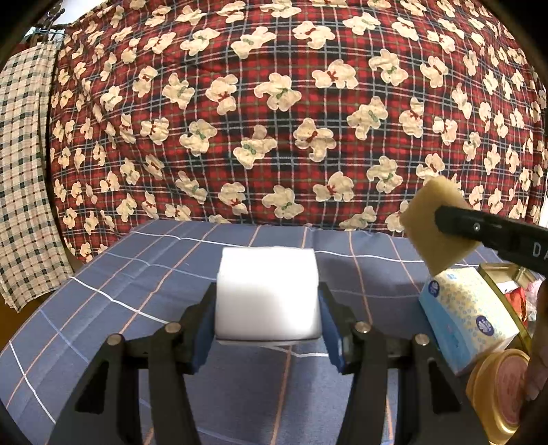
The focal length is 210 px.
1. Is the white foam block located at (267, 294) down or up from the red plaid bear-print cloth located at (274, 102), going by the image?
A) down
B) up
A
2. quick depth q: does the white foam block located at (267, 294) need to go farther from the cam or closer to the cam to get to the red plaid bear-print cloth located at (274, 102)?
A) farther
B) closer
A
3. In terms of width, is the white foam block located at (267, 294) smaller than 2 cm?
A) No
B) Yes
A
